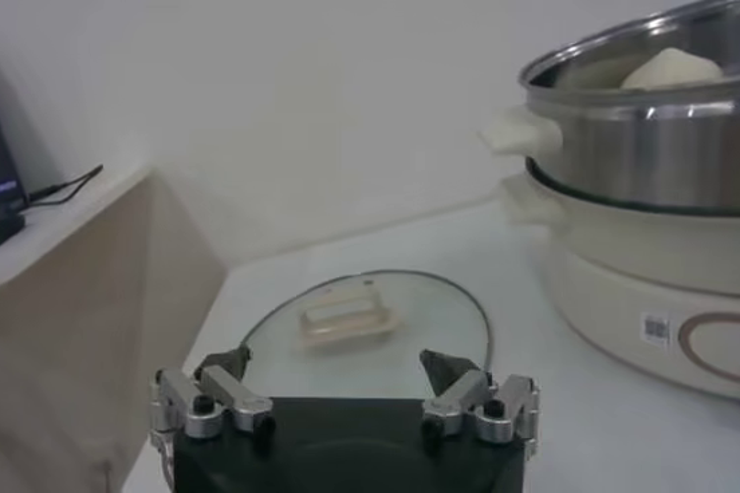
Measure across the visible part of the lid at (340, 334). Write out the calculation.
Physical size ~ 27.8 cm
Endpoints: (250, 334), (489, 334)
Size in the image = 489 - 250 = 239 px
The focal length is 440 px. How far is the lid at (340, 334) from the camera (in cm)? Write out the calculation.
Distance from the camera = focal length * physical size / size in the image = 440 * 27.8 / 239 = 51.2 cm
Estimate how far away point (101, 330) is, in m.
0.841
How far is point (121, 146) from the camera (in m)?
0.681
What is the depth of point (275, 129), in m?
0.648
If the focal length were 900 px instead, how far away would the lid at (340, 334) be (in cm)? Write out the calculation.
Distance from the camera = focal length * physical size / size in the image = 900 * 27.8 / 239 = 104.7 cm
